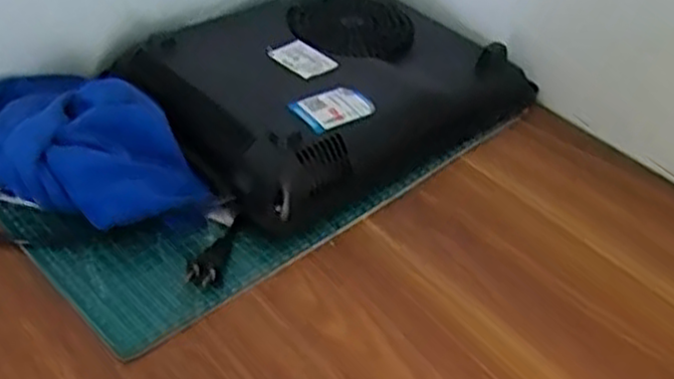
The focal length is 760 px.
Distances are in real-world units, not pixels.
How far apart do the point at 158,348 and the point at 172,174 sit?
0.149 meters

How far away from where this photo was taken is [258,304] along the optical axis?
55.0 centimetres

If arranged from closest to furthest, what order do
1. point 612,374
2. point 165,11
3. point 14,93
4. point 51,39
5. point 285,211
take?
point 612,374
point 285,211
point 14,93
point 51,39
point 165,11

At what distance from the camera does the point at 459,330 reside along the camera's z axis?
0.533m

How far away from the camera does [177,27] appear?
719mm

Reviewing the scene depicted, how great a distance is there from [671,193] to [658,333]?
7.87 inches

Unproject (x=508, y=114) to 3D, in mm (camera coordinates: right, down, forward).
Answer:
(170, -75, 753)

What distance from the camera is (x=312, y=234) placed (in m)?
0.608

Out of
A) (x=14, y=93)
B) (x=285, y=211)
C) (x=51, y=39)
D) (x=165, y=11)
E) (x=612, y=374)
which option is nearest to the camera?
(x=612, y=374)

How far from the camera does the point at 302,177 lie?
60.2 cm

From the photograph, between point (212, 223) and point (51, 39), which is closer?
point (212, 223)

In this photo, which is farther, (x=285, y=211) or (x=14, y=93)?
(x=14, y=93)

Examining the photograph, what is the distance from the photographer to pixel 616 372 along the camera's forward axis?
521mm

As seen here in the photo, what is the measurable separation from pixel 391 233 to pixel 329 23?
26.8cm

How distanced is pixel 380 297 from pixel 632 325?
0.185 metres

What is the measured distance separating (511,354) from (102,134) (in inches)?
13.36

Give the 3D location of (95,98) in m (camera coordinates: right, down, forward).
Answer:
(-0.188, -0.071, 0.598)

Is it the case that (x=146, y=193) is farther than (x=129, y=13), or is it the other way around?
(x=129, y=13)

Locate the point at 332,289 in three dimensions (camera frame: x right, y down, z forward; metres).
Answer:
(-0.003, 0.073, 0.559)

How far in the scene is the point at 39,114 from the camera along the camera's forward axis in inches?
23.76

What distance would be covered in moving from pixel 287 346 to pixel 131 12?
423mm

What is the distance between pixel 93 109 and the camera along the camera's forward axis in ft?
1.933

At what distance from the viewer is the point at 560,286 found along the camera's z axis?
571 millimetres
